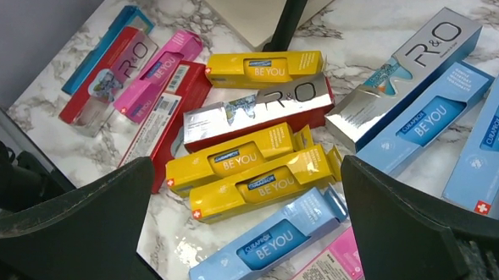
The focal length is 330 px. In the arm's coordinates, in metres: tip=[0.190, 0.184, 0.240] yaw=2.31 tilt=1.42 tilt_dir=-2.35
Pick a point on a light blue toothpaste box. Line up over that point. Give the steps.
Light blue toothpaste box: pixel (481, 173)
Going straight down, the gripper lands at: (326, 242)
Offset right in the picture ≈ 0.142 m
Offset up in the picture ≈ 0.046 m
Picture right, in the arm's axes = (cos(yaw), sin(yaw)) = (cos(2.31), sin(2.31)) = (-0.674, 0.739)
Picture up, in the arm's axes = (-sin(yaw), cos(yaw)) = (-0.739, -0.674)
Move = offset right · picture right + offset up · picture up = 0.142 · (-0.674, 0.739) + 0.046 · (-0.739, -0.674) = (-0.130, 0.074) m
Goal = tip + move = (0.190, 0.184) + (-0.130, 0.074) = (0.060, 0.258) m
Distance to move = √((-0.130)² + 0.074²) = 0.150 m
Lined up already (within 0.02 m)? 0.150 ≥ 0.02, so no
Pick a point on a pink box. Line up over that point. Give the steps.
Pink box: pixel (335, 270)
Going straight down, the gripper lands at: (326, 242)
Offset right in the picture ≈ 0.005 m
Offset up in the picture ≈ -0.024 m
Picture right, in the arm's axes = (cos(yaw), sin(yaw)) = (cos(2.31), sin(2.31)) = (-0.674, 0.739)
Picture up, in the arm's axes = (-sin(yaw), cos(yaw)) = (-0.739, -0.674)
Move = offset right · picture right + offset up · picture up = 0.005 · (-0.674, 0.739) + (-0.024) · (-0.739, -0.674) = (0.014, 0.020) m
Goal = tip + move = (0.190, 0.184) + (0.014, 0.020) = (0.204, 0.204) m
Distance to move = √(0.014² + 0.020²) = 0.024 m
Lined up already (within 0.02 m)? 0.024 ≥ 0.02, so no
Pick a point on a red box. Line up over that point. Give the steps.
Red box: pixel (158, 140)
Going straight down, the gripper lands at: (326, 242)
Offset right in the picture ≈ -0.199 m
Offset up in the picture ≈ 0.139 m
Picture right, in the arm's axes = (cos(yaw), sin(yaw)) = (cos(2.31), sin(2.31)) = (-0.674, 0.739)
Picture up, in the arm's axes = (-sin(yaw), cos(yaw)) = (-0.739, -0.674)
Move = offset right · picture right + offset up · picture up = -0.199 · (-0.674, 0.739) + 0.139 · (-0.739, -0.674) = (0.031, -0.241) m
Goal = tip + move = (0.190, 0.184) + (0.031, -0.241) = (0.221, -0.057) m
Distance to move = √(0.031² + (-0.241)²) = 0.243 m
Lined up already (within 0.02 m)? 0.243 ≥ 0.02, so no
